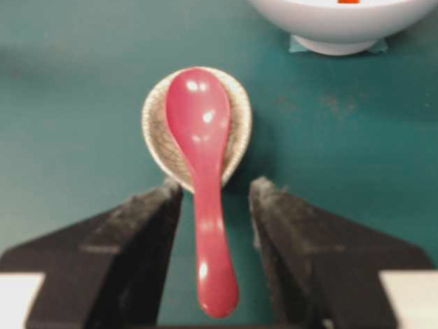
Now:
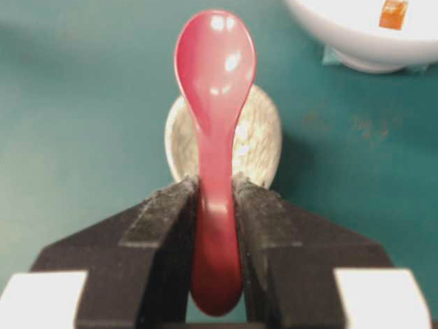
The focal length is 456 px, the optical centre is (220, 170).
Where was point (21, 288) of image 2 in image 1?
on the gripper
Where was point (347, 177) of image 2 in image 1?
[317, 150]
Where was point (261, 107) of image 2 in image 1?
[229, 91]
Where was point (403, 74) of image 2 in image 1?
[366, 54]
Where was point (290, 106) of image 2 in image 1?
[260, 93]
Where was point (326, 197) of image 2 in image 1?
[298, 170]
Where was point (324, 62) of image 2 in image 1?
[291, 51]
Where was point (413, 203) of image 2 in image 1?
[383, 168]
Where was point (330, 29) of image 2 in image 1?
[284, 9]
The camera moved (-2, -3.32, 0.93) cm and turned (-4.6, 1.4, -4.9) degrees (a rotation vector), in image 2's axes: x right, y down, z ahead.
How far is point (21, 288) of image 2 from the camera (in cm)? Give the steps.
Same point in image 1: it moves with the camera, so can't triangulate
Depth ≈ 7.5 cm
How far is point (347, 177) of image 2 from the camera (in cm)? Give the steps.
Same point in image 1: (317, 150)
Lens distortion: small
Without the rotation = (317, 150) rotated by (4.6, -1.4, 4.9) degrees = (309, 121)
Disparity in y = 121 - 177 = -56 px
Pixels from centre = 121 - 170 = -49 px
Depth = (focal length × move down - pixels from centre × move ahead) / disparity = (456 × (-3.32) - (-49) × 0.93) / (-56) = (-1513.92 - (-45.57)) / (-56) = -1468.35 / (-56) = 26.2 cm
